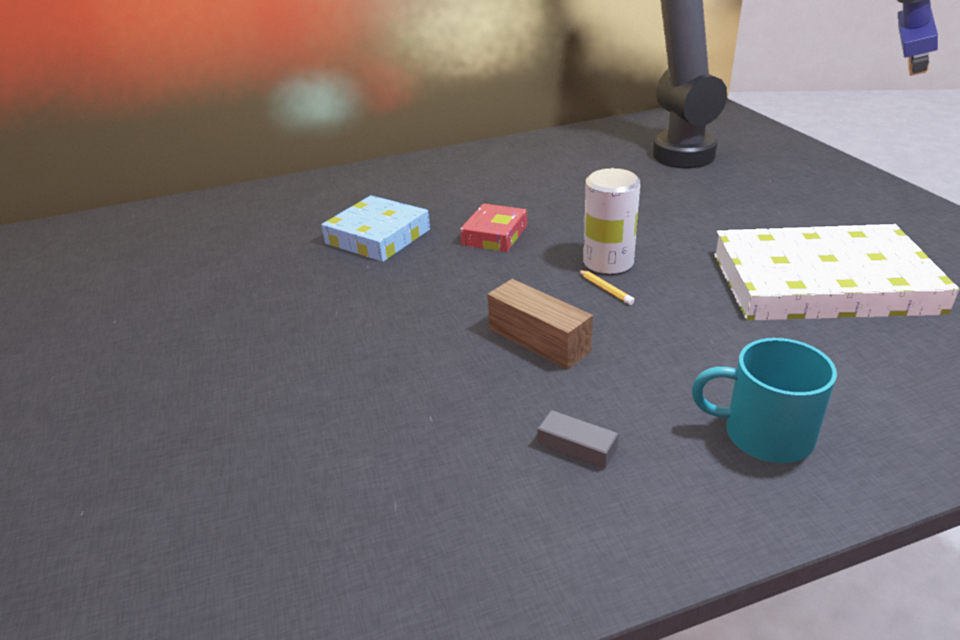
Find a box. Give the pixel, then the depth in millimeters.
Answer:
(494, 227), 975 millimeters

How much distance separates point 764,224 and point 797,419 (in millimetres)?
473

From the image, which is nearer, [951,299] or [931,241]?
[951,299]

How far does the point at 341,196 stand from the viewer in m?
1.155

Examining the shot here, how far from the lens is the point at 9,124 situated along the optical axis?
106.7 centimetres

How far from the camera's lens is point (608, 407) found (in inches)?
27.59

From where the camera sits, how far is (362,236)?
965 millimetres

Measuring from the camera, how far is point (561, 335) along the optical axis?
73.5cm

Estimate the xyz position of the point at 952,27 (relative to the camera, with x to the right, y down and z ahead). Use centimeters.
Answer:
(242.7, -150.2, 358.1)

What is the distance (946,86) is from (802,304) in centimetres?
384.8

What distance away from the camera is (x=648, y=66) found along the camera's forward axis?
1.364 meters

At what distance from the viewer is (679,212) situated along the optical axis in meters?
1.039

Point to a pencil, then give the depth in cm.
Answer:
(608, 287), 86.7 cm

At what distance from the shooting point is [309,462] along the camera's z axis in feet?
2.172

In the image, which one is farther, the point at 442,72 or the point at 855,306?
the point at 442,72

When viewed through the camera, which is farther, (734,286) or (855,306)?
(734,286)

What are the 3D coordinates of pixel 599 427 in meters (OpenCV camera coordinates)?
(0.111, 0.100, 0.649)

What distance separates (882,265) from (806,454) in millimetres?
324

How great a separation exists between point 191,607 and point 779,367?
0.551m
